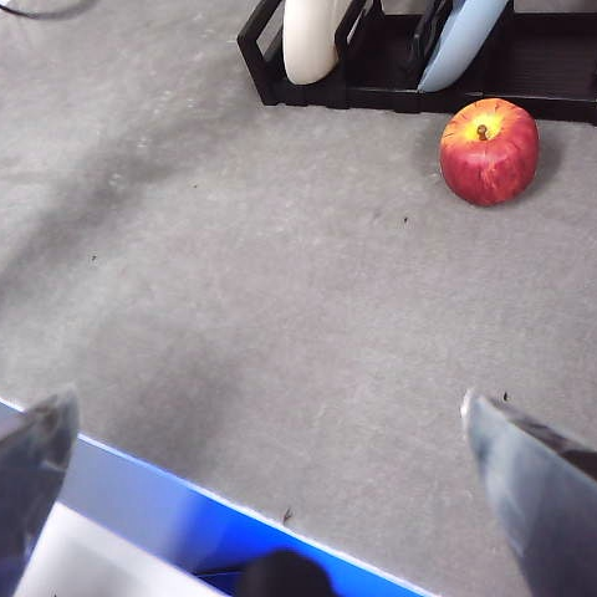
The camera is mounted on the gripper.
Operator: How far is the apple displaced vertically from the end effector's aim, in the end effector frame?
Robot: Looks like 3.2 cm up.
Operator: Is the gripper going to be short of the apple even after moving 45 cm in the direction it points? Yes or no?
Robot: No.
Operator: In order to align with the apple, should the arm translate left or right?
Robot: Right, that's it.
